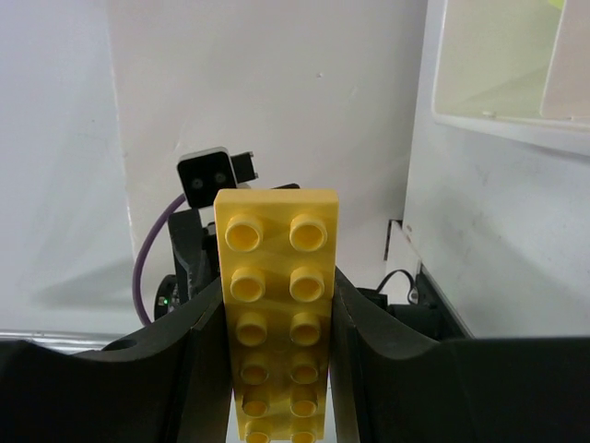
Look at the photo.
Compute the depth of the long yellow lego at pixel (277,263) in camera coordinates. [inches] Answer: 4.0in
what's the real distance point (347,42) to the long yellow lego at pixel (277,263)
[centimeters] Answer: 63.6cm
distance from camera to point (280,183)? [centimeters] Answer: 71.7cm
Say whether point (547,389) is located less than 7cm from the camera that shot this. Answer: yep
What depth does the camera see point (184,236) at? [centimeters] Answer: 24.0cm
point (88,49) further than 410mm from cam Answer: yep
